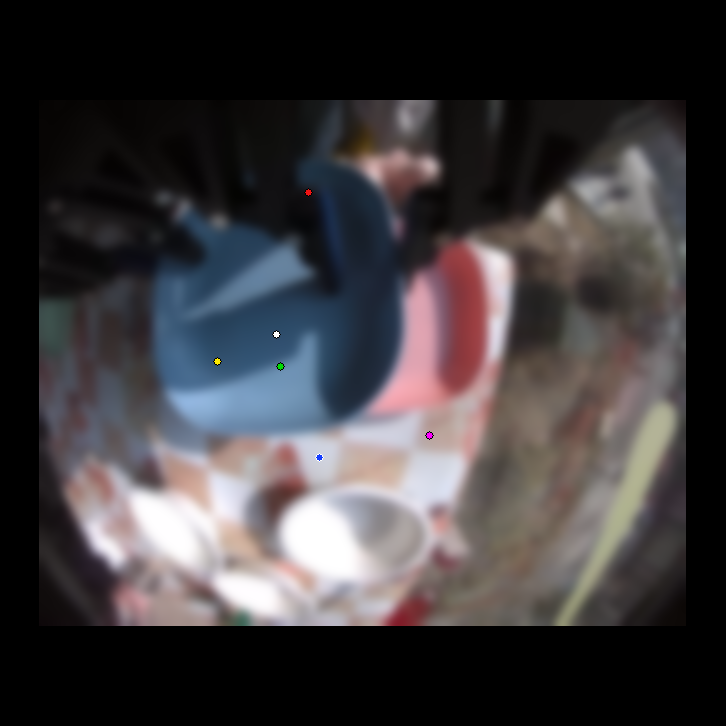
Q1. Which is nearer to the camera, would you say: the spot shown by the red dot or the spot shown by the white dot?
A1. The spot shown by the red dot.

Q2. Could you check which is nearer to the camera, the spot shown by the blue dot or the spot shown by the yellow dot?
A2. The spot shown by the yellow dot.

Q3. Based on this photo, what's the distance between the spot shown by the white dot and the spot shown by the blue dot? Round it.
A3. ~0.13 m.

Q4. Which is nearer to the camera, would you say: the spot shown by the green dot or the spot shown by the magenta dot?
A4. The spot shown by the green dot.

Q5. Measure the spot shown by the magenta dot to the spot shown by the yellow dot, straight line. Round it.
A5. ~0.18 m.

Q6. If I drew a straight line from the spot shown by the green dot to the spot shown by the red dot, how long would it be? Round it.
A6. ~0.09 m.

